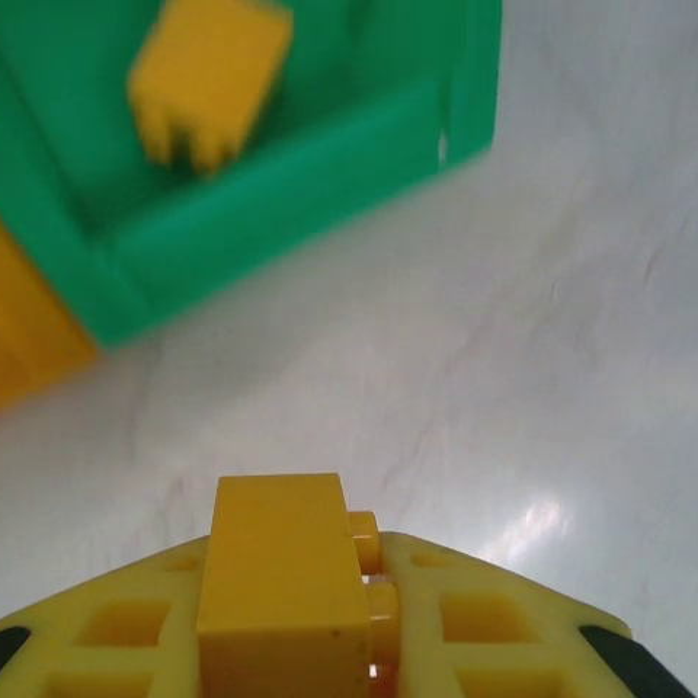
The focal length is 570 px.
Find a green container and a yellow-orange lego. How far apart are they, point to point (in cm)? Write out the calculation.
Green container: pixel (384, 101), depth ≈ 14.2 cm
Yellow-orange lego: pixel (213, 54), depth ≈ 14.6 cm
Offset in the image plane ≈ 4.6 cm
Depth offset = 14.6 - 14.2 = 0.4 cm
Total distance = √(offset in the image plane² + depth offset²) = √(4.6² + 0.4²) = 4.6 cm
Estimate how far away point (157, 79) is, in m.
0.144
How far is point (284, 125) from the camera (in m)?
0.180
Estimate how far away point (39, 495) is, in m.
0.171
